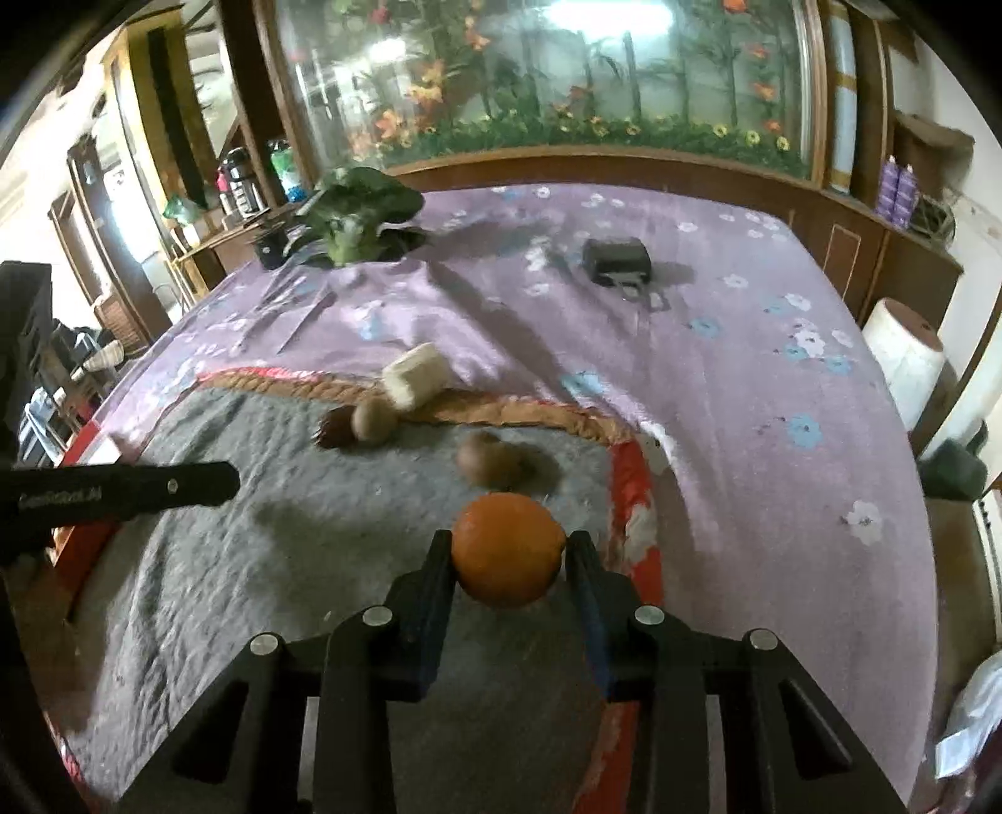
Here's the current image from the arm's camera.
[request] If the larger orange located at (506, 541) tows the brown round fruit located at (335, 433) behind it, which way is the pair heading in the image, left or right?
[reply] right
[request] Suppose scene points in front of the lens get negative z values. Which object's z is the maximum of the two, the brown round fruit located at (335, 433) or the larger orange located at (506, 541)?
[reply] the larger orange
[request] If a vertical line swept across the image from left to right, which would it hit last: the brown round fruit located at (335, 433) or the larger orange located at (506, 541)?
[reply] the larger orange
